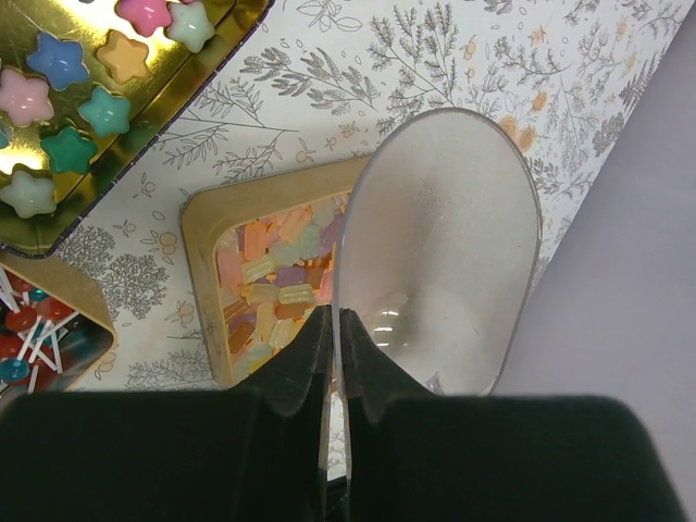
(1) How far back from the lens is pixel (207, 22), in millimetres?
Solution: 217mm, roughly.
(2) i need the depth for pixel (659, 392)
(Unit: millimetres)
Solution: Its depth is about 555mm.
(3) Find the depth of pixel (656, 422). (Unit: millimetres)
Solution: It's roughly 555mm from the lens.
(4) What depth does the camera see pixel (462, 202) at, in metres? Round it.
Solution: Depth: 0.17m.
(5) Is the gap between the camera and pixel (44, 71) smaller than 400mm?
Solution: yep
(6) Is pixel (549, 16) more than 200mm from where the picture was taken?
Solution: yep
